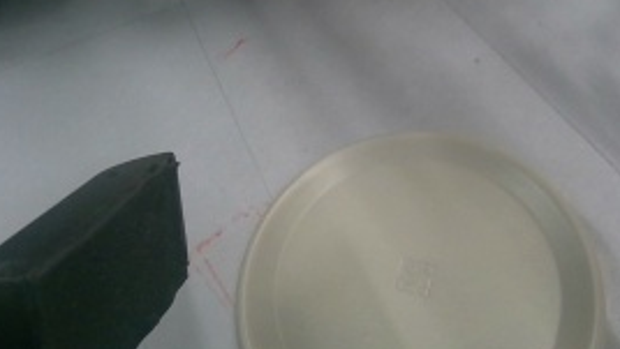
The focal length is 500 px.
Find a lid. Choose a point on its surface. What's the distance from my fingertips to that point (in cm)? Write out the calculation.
Where the fingertips would meet: pixel (423, 169), depth ≈ 11.2 cm
Lid: pixel (419, 290), depth ≈ 11.2 cm
Ahead = object depth - fingertip depth = 11.2 - 11.2 = 0.0 cm
Right of the fingertips ≈ -0.1 cm
Down from the fingertips ≈ 2.7 cm
Distance = √(ahead² + right² + down²) = √(0.0² + (-0.1)² + 2.7²) = 2.7 cm
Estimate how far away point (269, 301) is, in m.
0.112
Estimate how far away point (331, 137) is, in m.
0.161
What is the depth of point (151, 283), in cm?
7.4
